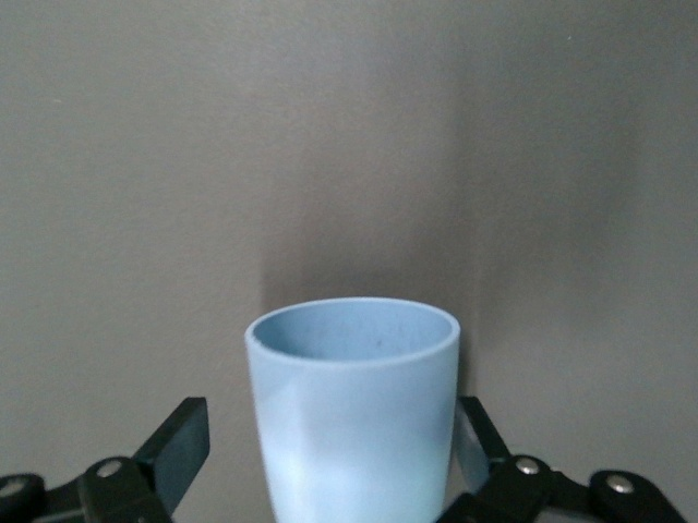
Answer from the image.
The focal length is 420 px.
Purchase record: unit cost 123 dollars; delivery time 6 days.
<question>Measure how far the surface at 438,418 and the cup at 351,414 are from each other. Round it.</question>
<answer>3 cm</answer>
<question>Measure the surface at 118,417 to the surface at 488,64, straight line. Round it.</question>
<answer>24 cm</answer>
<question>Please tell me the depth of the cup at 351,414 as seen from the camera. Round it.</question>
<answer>13 cm</answer>
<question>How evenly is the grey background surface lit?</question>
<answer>The background is lit unevenly, with soft, darker shadows on part of it.</answer>
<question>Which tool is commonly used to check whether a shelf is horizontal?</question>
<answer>A spirit level</answer>
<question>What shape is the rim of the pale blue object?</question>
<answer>The rim is round and appears as an oval from this angle.</answer>
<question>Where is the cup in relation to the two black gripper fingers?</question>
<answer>The cup is between the two black gripper fingers.</answer>
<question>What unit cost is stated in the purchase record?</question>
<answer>The stated unit cost is 123 dollars.</answer>
